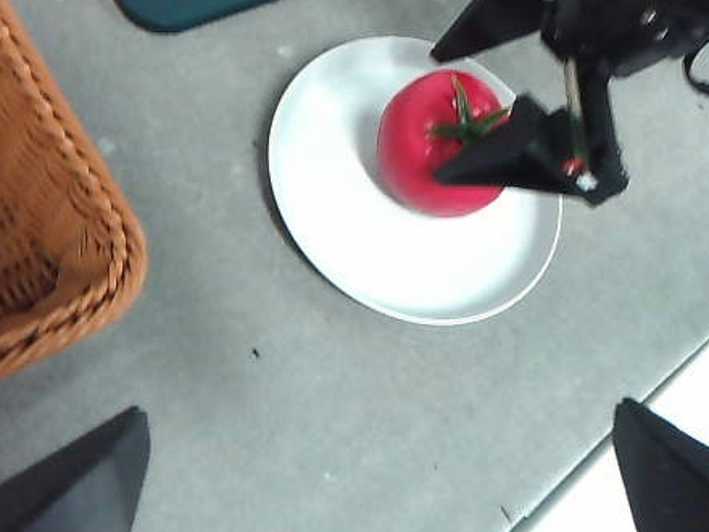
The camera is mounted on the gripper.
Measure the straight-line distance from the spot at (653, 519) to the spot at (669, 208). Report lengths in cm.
44.6 cm
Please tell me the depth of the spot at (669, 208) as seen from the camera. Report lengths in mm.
That's 507 mm.
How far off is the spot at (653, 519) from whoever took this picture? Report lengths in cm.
I'd estimate 10.6 cm.
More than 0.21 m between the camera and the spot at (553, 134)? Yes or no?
yes
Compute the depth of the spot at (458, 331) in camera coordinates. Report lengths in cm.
It's about 42.7 cm away.
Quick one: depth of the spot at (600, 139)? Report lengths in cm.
Its depth is about 32.6 cm.
